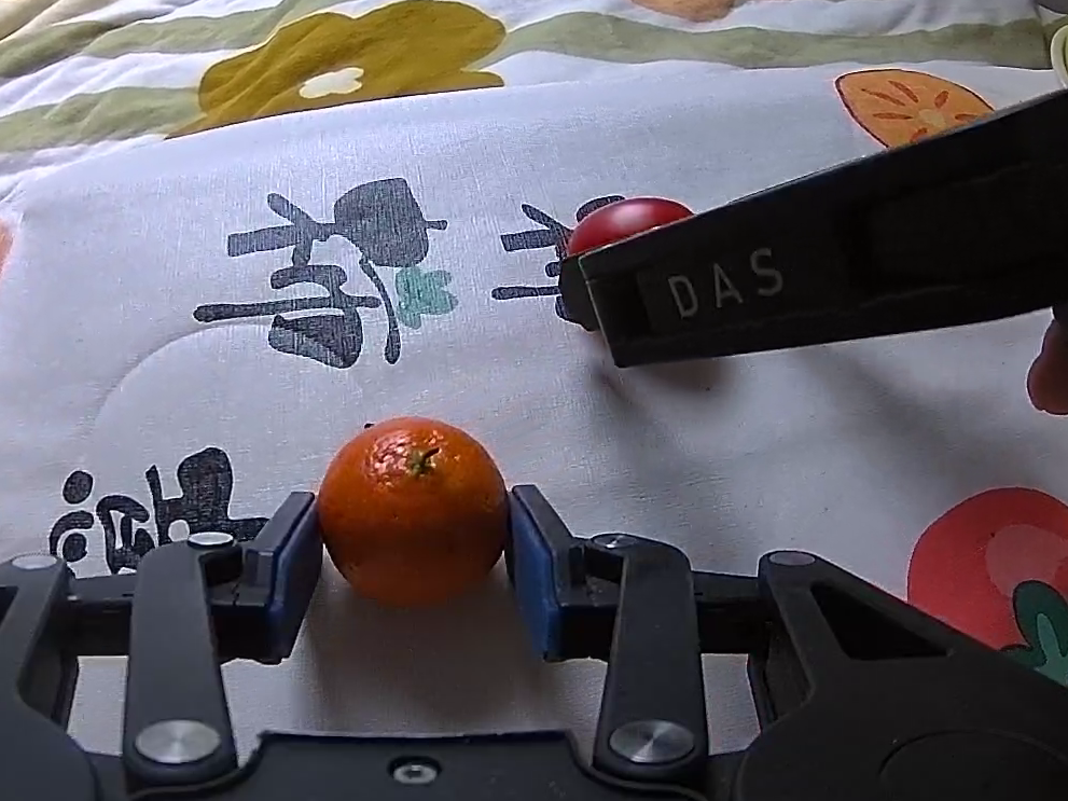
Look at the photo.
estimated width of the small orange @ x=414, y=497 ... 3 centimetres
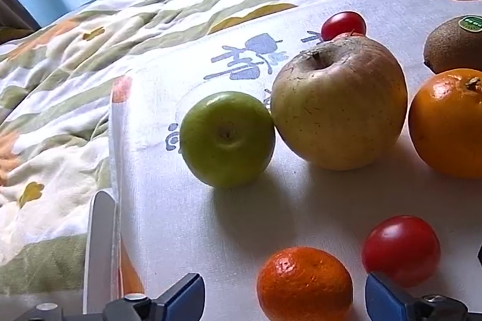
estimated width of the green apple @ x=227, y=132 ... 5 centimetres
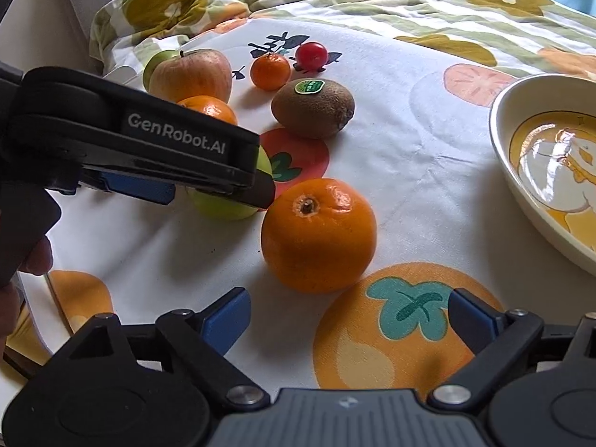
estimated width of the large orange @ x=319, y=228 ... 5 centimetres
